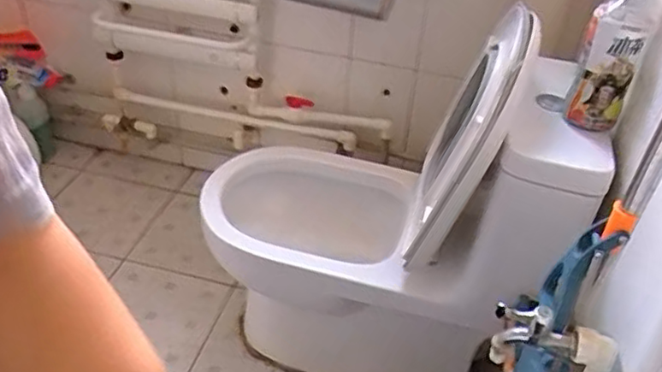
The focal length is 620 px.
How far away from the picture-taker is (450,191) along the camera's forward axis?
1.085 m

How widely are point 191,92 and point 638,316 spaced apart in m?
1.464

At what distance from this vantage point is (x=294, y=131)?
6.099 feet

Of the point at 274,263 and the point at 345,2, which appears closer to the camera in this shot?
the point at 274,263

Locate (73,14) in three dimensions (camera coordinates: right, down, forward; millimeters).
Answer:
(-677, -452, 1703)

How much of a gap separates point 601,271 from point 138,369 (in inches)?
21.62

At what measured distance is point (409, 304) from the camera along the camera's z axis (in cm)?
114.2

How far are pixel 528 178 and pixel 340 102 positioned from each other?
0.957 metres

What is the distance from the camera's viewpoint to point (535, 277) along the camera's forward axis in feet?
3.344

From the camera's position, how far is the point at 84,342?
0.314m

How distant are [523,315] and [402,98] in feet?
3.758

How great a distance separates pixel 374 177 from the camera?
1.482 metres

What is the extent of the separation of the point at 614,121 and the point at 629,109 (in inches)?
1.25

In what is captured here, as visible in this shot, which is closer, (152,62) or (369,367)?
(369,367)

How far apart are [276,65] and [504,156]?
3.305 ft

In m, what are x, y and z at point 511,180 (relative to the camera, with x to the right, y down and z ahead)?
(0.284, -0.009, 0.959)

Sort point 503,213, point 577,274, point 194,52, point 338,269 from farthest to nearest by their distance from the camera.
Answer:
point 194,52 > point 338,269 > point 503,213 > point 577,274

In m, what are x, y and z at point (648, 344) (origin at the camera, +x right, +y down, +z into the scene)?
(0.365, 0.182, 0.692)

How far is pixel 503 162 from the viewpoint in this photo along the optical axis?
0.958 metres

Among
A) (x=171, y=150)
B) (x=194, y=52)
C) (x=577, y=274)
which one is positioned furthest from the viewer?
(x=171, y=150)

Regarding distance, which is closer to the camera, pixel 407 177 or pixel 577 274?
pixel 577 274

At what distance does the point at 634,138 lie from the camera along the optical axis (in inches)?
37.60

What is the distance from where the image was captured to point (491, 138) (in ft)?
3.322
